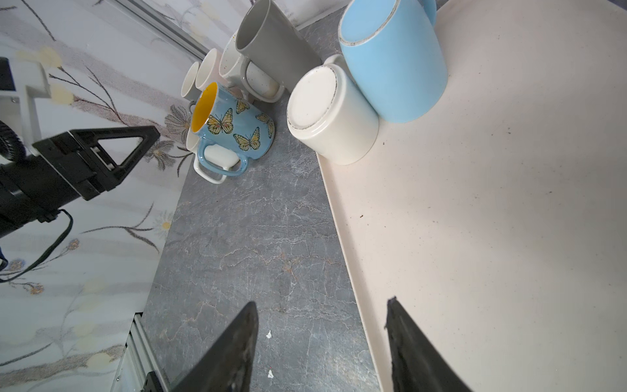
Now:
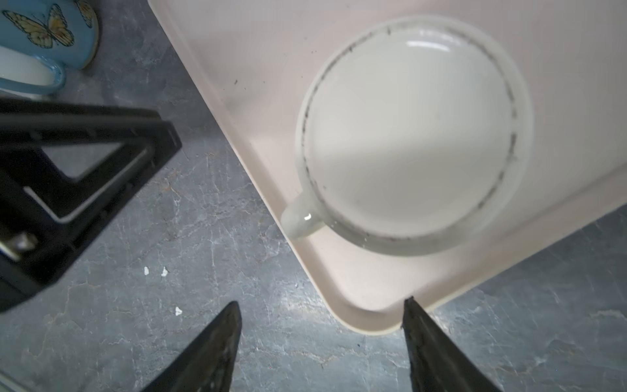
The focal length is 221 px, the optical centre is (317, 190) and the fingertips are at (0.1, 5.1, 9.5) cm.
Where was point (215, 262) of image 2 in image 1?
[309, 352]
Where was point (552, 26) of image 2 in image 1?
out of view
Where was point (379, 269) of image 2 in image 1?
out of view
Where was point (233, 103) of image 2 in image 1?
[355, 231]
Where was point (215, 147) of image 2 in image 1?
[332, 257]
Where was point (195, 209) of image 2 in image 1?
[305, 299]
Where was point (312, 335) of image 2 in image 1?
out of view
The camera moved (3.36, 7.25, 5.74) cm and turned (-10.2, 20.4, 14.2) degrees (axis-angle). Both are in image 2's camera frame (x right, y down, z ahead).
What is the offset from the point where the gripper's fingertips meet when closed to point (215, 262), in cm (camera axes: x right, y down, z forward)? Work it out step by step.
Same point in image 1: (309, 352)
Lens distortion: small
Corrected for the turn = (309, 352) rotated by (10.2, -20.4, -14.2) degrees = (266, 310)
Parallax in x = 266 - 215 = 51 px
Pixels from centre = 266 - 317 = -51 px
Depth = (focal length * move right - pixels from centre * move ahead) / parallax = (221 * 3.36 - (-51) * 5.74) / 51 = (742.56 - (-292.74)) / 51 = 1035.3 / 51 = 20.3 cm
Right of the camera ~ -9.5 cm
Down from the camera ~ 6.3 cm
Offset = (right, down, depth) - fingertips = (-9.5, 6.3, 20.3) - (0.1, 5.1, 9.5) = (-9.6, 1.2, 10.8) cm
Would closing now pinch that exact spot? no
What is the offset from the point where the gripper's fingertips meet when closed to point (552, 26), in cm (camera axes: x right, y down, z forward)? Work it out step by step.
Same point in image 1: out of view, so can't triangulate
Estimated depth ~ 12.1 cm
Right of the camera ~ 12.9 cm
Down from the camera ~ -8.4 cm
Offset = (right, down, depth) - fingertips = (12.9, -8.4, 12.1) - (0.1, 5.1, 9.5) = (12.8, -13.5, 2.6) cm
Would closing now pinch that exact spot? no
